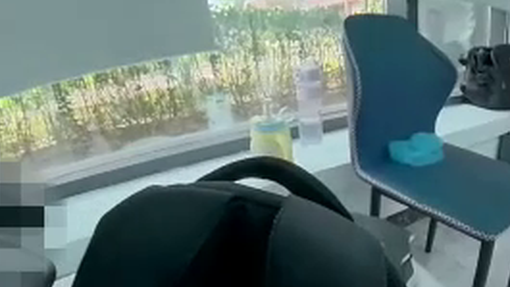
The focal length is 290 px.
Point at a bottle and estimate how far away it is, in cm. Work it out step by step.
Pixel: (306, 76)
Endpoints: (307, 62), (312, 143)
Size in the image = √((312 - 307)² + (143 - 62)²) = 81 px
Real size ≈ 30.0 cm
Depth = focal length × real size / size in the image = 290 × 30.0 / 81 = 107.4 cm
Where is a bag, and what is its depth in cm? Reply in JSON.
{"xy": [495, 72], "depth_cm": 139.2}
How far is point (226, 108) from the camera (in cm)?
119.0
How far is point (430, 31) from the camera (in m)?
1.522
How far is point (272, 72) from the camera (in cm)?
120.3
